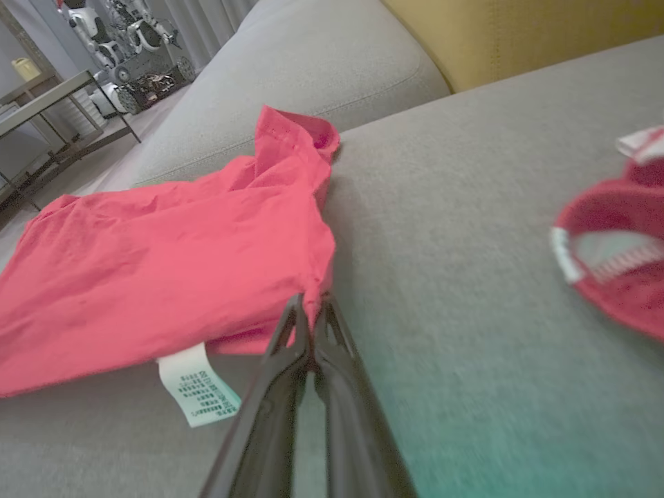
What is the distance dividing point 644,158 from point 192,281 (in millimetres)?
201

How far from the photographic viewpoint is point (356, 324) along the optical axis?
0.506 feet

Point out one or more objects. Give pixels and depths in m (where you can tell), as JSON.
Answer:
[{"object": "label", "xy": [198, 390], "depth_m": 0.118}, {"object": "red hem", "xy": [318, 291]}]

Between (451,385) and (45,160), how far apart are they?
3.097 m

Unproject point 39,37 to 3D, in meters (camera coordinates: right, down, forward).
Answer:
(-2.520, -1.840, 2.798)

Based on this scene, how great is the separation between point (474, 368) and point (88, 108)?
3.672m

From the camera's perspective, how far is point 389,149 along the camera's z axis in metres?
0.267

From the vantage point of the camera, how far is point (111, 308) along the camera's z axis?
0.181m

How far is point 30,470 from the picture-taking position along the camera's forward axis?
15.3 cm

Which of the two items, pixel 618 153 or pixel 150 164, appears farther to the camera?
pixel 150 164

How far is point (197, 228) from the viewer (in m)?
0.215

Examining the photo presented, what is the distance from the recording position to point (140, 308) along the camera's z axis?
17.2 centimetres

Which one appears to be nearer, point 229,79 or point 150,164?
point 150,164

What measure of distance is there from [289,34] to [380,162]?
755mm

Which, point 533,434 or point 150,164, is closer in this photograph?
point 533,434

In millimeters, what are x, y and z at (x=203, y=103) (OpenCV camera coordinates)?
(-243, -275, 648)

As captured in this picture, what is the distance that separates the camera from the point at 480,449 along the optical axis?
0.108 meters

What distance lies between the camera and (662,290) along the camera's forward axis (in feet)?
0.382
